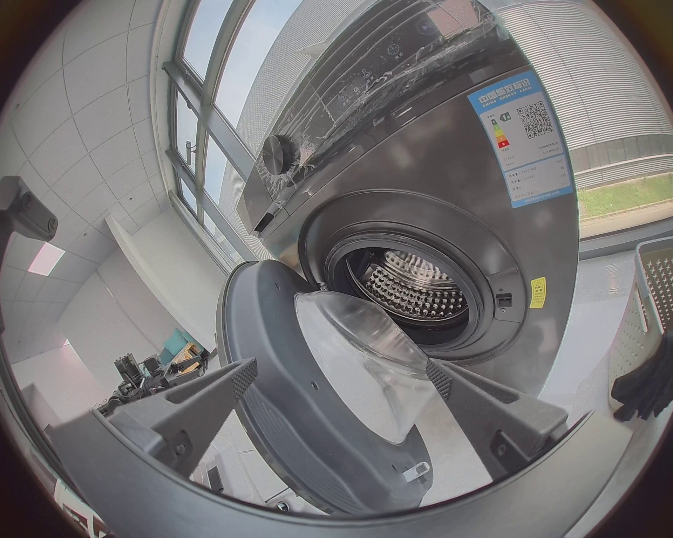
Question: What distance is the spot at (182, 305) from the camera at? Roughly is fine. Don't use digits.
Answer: Two hundred twenty-seven centimetres.

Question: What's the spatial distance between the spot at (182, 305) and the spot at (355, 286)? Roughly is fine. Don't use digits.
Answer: Three hundred eight centimetres.

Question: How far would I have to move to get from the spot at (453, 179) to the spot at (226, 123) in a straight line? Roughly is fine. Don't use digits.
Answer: One hundred sixty-eight centimetres.

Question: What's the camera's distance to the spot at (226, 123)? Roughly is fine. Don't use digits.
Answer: One hundred three centimetres.

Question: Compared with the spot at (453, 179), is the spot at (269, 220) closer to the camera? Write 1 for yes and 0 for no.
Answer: 0

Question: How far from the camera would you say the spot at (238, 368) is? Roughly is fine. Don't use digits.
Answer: Eight centimetres.

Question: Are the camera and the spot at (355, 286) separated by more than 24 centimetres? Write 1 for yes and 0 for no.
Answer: 1

